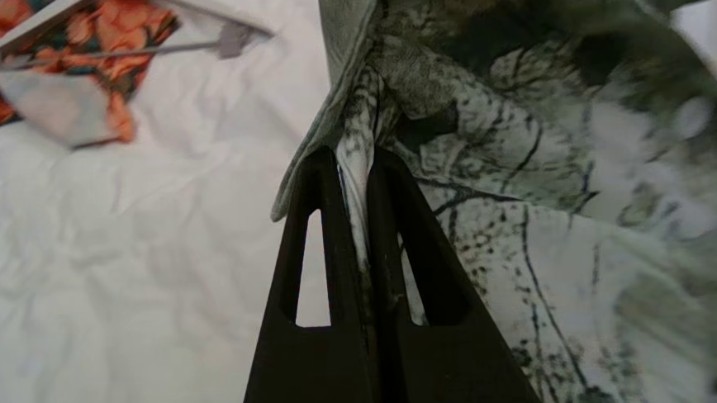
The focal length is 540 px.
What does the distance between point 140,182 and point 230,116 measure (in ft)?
0.43

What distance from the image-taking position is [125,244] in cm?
54.1

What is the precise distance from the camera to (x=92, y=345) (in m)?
0.47

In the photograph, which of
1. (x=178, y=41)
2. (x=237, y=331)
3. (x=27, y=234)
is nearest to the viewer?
(x=237, y=331)

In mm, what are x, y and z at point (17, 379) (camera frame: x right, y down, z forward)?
(-314, 165, 463)

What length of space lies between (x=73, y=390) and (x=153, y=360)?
0.08m

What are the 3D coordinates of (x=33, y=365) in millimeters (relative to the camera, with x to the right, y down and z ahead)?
(-302, 153, 469)

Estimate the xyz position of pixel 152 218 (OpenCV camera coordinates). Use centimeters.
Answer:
(-22.2, 1.9, 55.7)

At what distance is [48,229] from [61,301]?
114mm

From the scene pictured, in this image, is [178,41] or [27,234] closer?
[27,234]

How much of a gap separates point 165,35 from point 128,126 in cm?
20.2

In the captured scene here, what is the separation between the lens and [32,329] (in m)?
0.49

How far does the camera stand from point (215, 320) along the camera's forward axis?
1.522ft

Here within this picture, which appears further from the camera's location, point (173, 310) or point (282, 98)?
point (282, 98)

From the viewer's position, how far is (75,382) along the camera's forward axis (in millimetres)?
451

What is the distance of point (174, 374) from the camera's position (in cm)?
44.0

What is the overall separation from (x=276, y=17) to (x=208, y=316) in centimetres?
44.9

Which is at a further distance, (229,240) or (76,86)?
(76,86)

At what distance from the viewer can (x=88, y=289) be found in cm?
51.2

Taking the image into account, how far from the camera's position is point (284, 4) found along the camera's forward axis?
74.8cm

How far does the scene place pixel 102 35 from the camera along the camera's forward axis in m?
0.78

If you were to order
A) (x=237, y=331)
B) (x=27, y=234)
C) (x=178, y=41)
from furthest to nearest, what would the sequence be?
(x=178, y=41)
(x=27, y=234)
(x=237, y=331)

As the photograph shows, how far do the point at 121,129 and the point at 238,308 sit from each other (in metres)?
0.34
